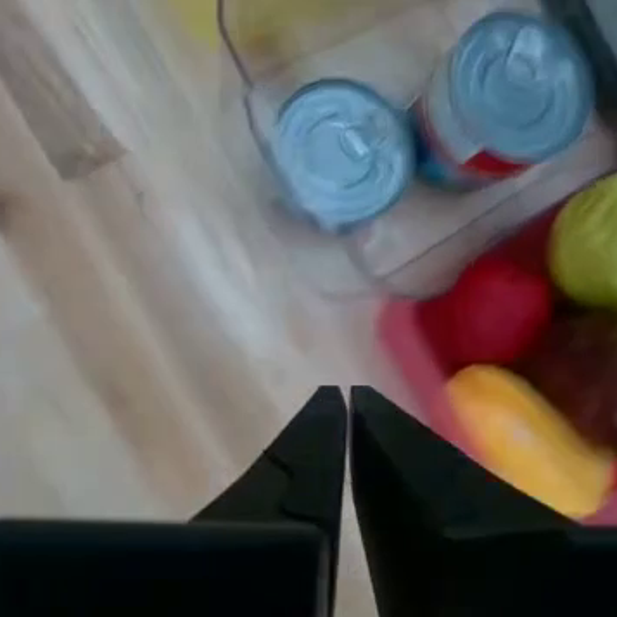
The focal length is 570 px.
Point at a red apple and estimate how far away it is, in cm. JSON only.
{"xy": [486, 318], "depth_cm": 30.8}
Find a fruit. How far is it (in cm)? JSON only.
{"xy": [524, 439], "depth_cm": 30.0}
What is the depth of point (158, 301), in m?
0.324
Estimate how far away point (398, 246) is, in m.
0.364
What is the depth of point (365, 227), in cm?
35.9
